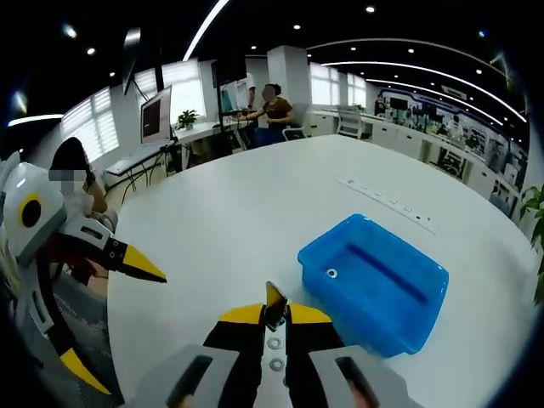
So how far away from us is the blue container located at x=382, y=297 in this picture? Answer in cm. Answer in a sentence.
From the look of it, the blue container located at x=382, y=297 is 17.8 centimeters from the camera.
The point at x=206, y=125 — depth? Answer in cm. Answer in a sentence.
The point at x=206, y=125 has a depth from the camera of 219.0 centimeters.
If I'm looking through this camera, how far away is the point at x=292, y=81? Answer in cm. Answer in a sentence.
Looking through the camera, the point at x=292, y=81 is about 306.9 centimeters away.
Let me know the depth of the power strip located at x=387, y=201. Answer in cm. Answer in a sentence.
The range from the camera to the power strip located at x=387, y=201 is 35.2 centimeters.
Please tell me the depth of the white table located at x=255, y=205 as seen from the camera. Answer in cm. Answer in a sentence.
Measured from the camera, the white table located at x=255, y=205 is 36.9 centimeters away.
